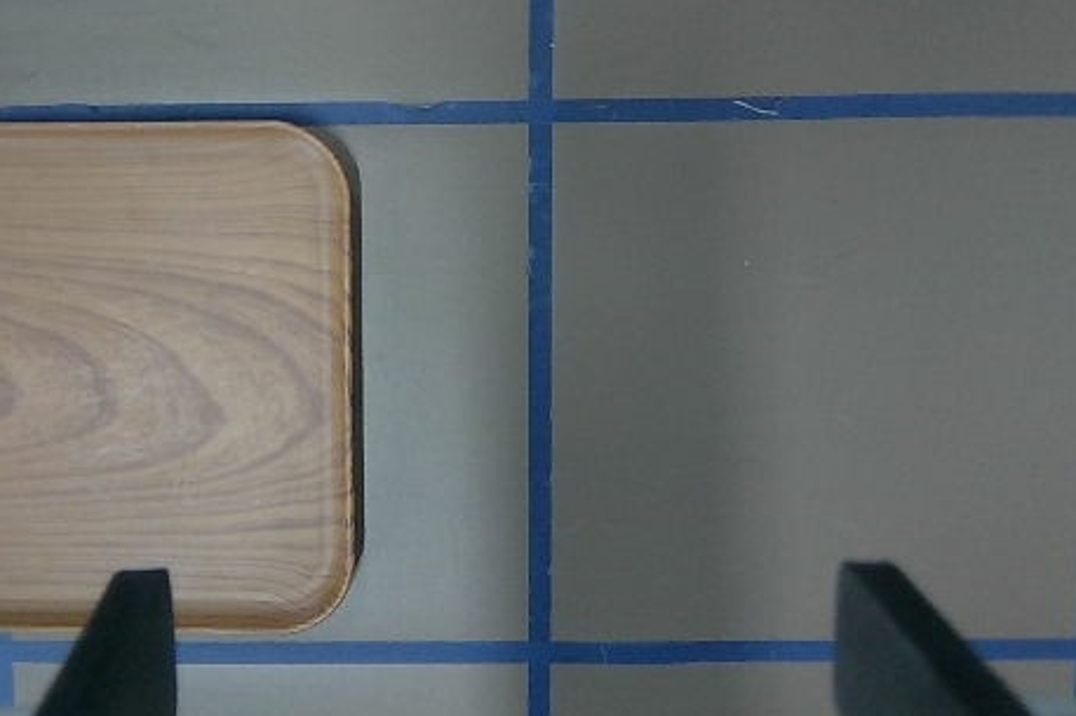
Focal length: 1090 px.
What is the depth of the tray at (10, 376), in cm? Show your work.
True span ≈ 22.5 cm
Edges: (9, 127), (9, 627)
Span in the image = 627 − 127 = 500 px
Depth = focal length × true span ÷ span in the image = 1090 × 22.5 ÷ 500 = 49.0 cm
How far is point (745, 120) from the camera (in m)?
0.46
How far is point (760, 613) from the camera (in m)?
0.48
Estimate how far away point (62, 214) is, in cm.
47.4
